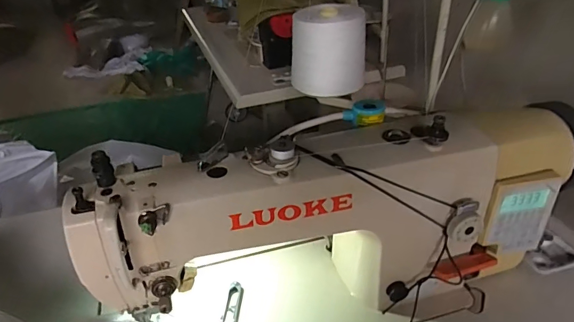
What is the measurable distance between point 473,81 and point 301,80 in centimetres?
44.4

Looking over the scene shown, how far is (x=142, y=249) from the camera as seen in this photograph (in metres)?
0.388

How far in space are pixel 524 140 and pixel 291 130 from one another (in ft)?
0.903

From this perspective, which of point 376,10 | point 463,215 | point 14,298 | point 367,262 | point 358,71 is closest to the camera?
point 463,215

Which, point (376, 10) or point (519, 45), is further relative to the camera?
point (376, 10)

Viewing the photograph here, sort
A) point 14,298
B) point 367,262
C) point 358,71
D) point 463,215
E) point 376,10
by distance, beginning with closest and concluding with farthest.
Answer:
point 463,215 < point 367,262 < point 14,298 < point 358,71 < point 376,10

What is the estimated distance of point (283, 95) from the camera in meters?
1.179

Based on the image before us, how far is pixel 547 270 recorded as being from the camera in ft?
1.951

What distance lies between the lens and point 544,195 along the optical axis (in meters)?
0.500

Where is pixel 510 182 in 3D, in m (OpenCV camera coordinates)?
(0.252, 0.025, 0.486)

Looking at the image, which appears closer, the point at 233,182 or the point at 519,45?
the point at 233,182

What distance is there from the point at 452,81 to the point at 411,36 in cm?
56.5

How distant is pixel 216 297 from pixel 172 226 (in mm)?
203

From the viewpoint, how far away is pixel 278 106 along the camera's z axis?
1.728 metres

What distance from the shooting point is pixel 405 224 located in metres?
0.641

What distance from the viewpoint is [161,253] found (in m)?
0.398

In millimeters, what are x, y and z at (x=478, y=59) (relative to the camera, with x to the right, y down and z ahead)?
(456, -241, 1024)

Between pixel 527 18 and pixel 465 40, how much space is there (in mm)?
283

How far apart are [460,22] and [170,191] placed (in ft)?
1.992

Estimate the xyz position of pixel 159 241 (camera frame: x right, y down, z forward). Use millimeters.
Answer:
(-122, 77, 390)

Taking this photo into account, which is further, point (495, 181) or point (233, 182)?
point (495, 181)

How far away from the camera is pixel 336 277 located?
59.8cm

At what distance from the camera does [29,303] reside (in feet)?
2.256
